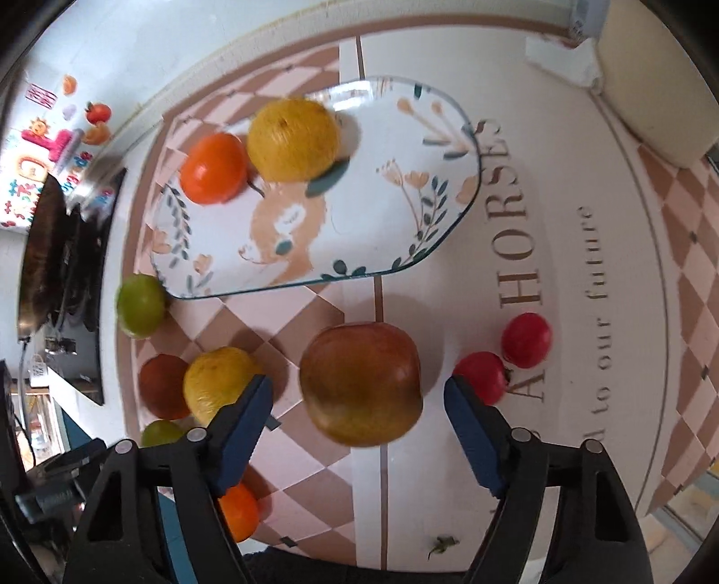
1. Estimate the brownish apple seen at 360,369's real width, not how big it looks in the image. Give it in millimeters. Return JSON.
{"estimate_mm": 52}
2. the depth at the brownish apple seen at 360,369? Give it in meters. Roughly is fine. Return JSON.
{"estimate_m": 0.11}
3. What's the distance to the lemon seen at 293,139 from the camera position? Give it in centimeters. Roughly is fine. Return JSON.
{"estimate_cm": 13}
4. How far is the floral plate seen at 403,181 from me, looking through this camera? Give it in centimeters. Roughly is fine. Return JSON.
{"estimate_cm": 16}
